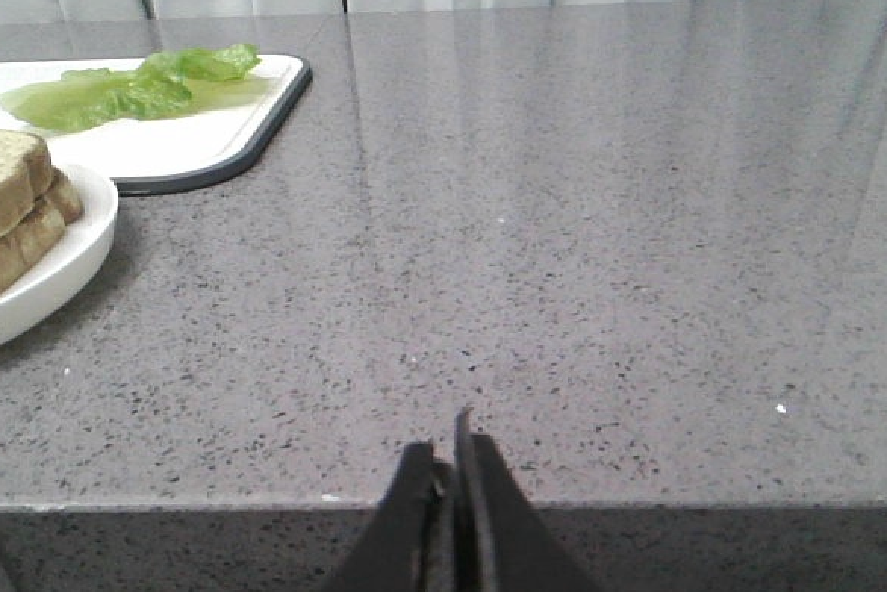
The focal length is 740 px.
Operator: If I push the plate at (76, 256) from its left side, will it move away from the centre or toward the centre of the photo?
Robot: toward the centre
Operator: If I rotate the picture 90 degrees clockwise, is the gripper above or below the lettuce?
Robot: below
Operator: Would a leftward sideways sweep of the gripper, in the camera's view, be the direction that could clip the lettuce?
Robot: yes
